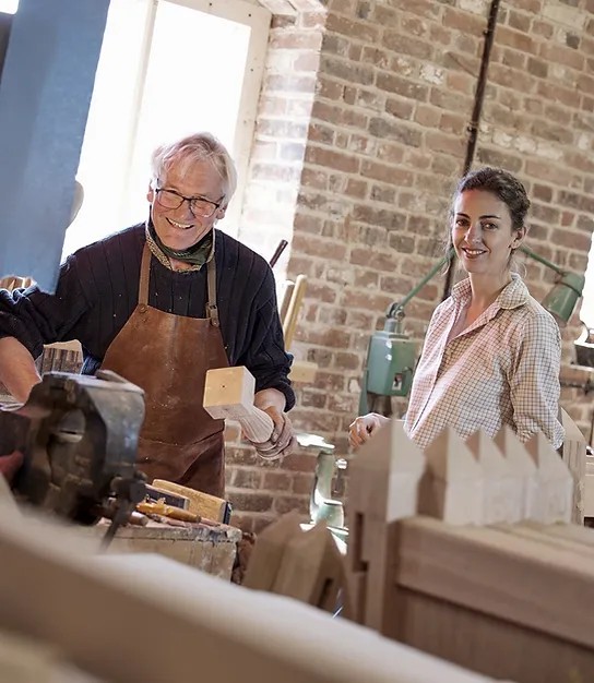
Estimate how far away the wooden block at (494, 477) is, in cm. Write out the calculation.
Edge pixels: (482, 431), (501, 522)
Physical span ≈ 10.0 cm
Span in the image = √((501 - 482)² + (522 - 431)²) = 93 px
Focal length ≈ 1840 px
Distance from the camera = focal length × physical span / span in the image = 1840 × 10.0 / 93 = 197.8 cm
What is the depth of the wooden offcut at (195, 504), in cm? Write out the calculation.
Edge pixels: (152, 484), (227, 509)
Physical span ≈ 13.8 cm
Span in the image = √((227 - 152)² + (509 - 484)²) = 79 px
Distance from the camera = focal length × physical span / span in the image = 1840 × 13.8 / 79 = 321.4 cm
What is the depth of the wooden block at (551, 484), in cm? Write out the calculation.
Edge pixels: (541, 433), (549, 524)
Physical span ≈ 10.6 cm
Span in the image = √((549 - 541)² + (524 - 433)²) = 91 px
Distance from the camera = focal length × physical span / span in the image = 1840 × 10.6 / 91 = 214.3 cm
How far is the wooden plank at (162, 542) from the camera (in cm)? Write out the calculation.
Edge pixels: (83, 529), (233, 569)
Physical span ≈ 24.7 cm
Span in the image = √((233 - 83)² + (569 - 529)²) = 155 px
Distance from the camera = focal length × physical span / span in the image = 1840 × 24.7 / 155 = 293.2 cm
